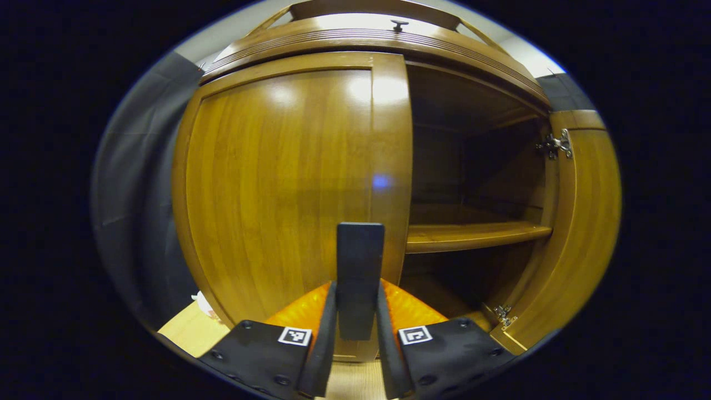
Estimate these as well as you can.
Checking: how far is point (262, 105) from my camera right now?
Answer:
~5.3 inches
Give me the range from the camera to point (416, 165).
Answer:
~18.0 inches
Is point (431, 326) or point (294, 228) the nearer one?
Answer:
point (431, 326)
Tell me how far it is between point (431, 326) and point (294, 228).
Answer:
~5.6 inches
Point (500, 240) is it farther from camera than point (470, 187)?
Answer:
no
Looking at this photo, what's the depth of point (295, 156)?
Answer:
~5.7 inches
